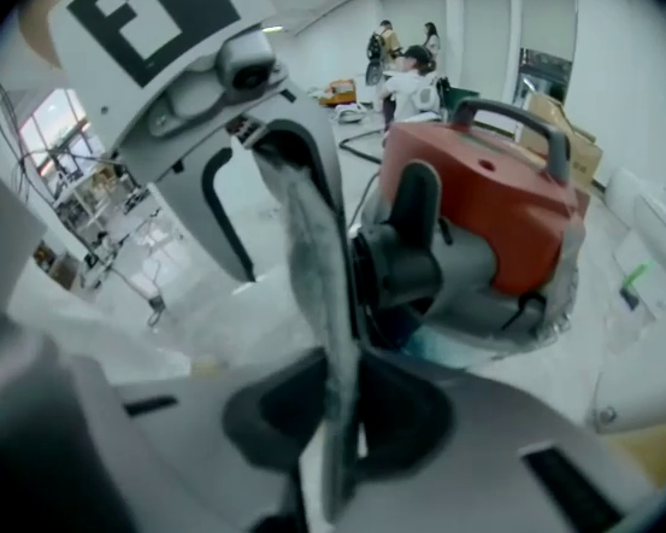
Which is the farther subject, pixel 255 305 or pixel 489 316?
pixel 255 305

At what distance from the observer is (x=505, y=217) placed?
7.3 centimetres

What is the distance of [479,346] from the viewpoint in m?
0.116

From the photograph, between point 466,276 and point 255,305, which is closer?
point 466,276

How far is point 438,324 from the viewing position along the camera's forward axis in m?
0.123

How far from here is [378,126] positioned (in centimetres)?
179.5

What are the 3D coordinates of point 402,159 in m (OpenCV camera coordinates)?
(0.055, -0.085, 0.125)

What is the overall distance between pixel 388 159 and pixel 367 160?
1.195m

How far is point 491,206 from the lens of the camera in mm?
75

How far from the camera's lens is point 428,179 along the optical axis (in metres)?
0.073

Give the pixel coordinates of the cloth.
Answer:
[320, 257]

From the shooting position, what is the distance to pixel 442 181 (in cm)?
9.1

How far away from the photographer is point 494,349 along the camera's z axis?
4.34 inches

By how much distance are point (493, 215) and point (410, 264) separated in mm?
58

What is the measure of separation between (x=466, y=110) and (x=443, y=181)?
0.479ft

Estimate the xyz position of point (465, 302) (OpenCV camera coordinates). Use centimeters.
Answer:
(9.0, 2.5, 10.5)

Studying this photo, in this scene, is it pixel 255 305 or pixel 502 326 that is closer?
pixel 502 326

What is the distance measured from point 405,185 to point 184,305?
32.49 inches
